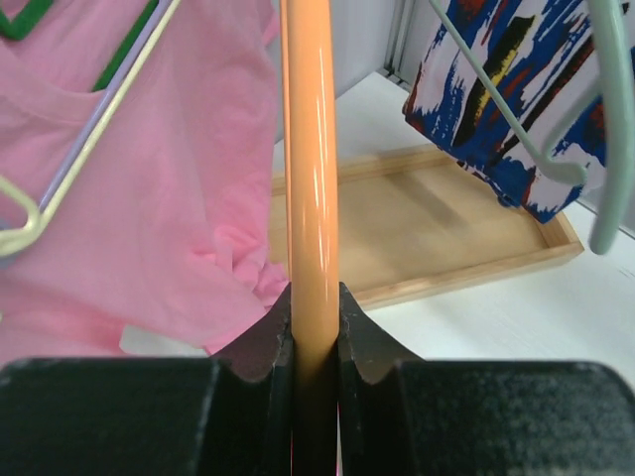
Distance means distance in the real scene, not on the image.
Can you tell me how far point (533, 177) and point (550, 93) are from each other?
8.3cm

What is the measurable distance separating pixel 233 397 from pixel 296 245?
47 millimetres

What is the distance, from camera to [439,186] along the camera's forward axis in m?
0.64

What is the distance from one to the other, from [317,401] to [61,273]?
203 mm

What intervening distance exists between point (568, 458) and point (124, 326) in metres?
0.34

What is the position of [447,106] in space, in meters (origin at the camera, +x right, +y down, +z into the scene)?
(0.146, -0.145, 0.421)

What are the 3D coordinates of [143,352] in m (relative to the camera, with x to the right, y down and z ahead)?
(-0.162, 0.108, 0.363)

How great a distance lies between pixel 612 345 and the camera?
531mm

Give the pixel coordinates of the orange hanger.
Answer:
[309,178]

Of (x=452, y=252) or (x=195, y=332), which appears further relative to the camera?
(x=452, y=252)

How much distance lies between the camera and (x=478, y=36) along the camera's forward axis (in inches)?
14.24

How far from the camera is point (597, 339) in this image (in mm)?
534

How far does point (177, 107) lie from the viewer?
0.34 metres

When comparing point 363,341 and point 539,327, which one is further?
point 539,327

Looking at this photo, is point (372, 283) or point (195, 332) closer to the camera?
point (195, 332)

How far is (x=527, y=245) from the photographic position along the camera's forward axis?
0.59 m

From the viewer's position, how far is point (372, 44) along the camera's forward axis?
2.389 ft

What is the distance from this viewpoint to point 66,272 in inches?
8.97
